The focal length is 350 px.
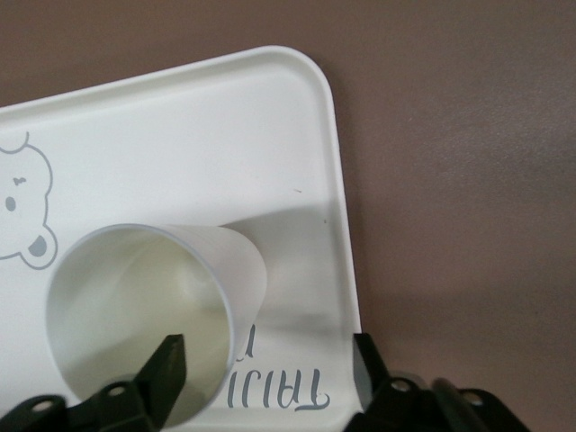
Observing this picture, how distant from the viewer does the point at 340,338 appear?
195 millimetres

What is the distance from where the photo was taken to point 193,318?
0.652 ft

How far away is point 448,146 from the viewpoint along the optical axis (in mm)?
179

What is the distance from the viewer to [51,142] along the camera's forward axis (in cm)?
22.2

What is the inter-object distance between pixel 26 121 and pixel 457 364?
0.979ft

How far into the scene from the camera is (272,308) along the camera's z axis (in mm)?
202

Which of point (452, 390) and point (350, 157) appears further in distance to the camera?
point (350, 157)

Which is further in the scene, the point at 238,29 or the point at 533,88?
the point at 238,29

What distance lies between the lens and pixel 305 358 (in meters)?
0.20

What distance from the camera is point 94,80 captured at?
0.21 metres

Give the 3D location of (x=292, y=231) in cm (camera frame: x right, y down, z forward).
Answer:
(0.1, 0.8, 19.6)

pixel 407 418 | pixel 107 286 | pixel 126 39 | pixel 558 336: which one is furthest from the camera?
pixel 126 39

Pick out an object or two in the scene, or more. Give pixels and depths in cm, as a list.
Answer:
- cup (135, 298): 17.2 cm
- tray (226, 135): 19.9 cm

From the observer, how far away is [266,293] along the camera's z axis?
7.96 inches

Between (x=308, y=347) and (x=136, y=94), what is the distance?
180mm

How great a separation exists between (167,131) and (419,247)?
15.8cm

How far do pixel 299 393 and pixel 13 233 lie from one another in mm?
216

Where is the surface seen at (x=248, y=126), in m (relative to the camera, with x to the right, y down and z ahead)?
(-0.023, -0.051, 0.196)
